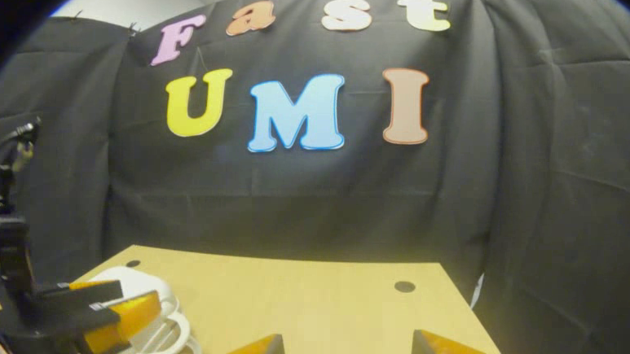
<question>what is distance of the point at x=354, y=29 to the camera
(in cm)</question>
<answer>I'd estimate 80.2 cm.</answer>
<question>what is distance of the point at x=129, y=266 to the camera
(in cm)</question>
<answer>Somewhere near 63.5 cm.</answer>
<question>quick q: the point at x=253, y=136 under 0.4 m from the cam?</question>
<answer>Nope.</answer>
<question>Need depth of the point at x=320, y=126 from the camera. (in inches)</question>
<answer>Depth: 32.3 in.</answer>
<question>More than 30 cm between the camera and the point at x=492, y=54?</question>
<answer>Yep.</answer>
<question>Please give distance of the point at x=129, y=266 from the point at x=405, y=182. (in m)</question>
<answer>I'd say 0.934 m.</answer>
